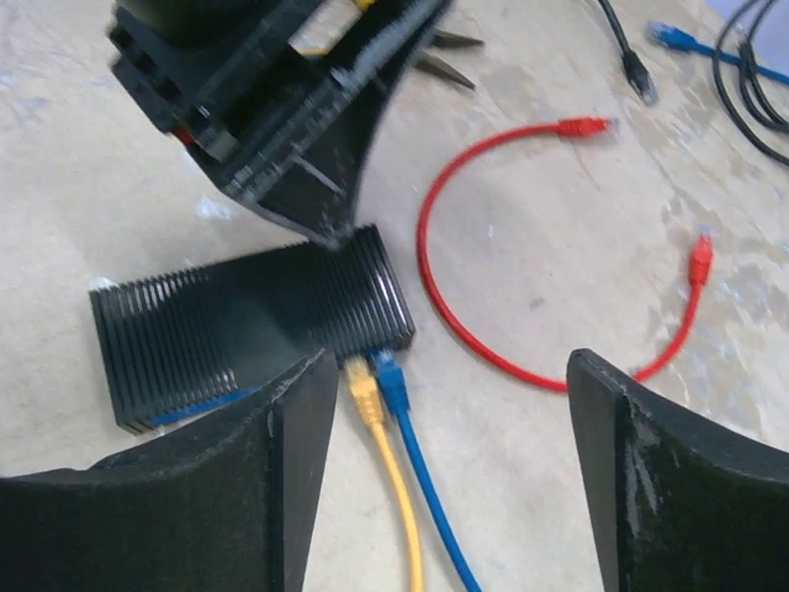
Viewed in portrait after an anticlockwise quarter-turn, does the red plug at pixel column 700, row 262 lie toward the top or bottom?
top

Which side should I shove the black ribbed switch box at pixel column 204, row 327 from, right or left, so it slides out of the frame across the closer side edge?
right

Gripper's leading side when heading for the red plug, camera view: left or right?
right

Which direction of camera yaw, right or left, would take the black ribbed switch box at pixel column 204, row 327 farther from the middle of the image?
right

